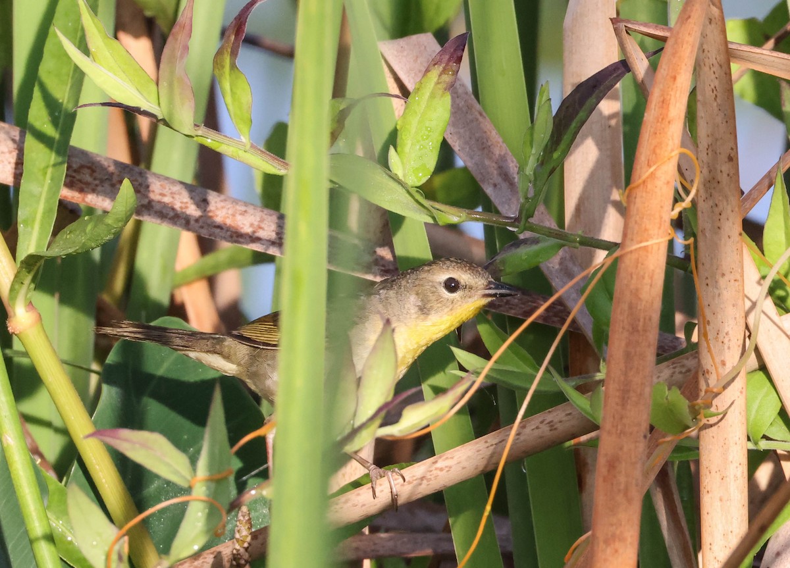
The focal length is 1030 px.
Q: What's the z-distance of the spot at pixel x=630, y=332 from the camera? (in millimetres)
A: It's about 162 mm away.
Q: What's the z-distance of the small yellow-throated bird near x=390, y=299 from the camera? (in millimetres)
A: It's about 304 mm away.
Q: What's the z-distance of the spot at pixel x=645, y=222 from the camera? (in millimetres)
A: It's about 163 mm away.
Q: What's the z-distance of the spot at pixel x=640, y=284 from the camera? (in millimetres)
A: It's about 162 mm away.
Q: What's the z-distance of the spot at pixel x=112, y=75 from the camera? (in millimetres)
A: It's about 182 mm away.
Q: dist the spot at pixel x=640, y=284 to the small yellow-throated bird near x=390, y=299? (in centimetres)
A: They're about 14.7 cm apart.
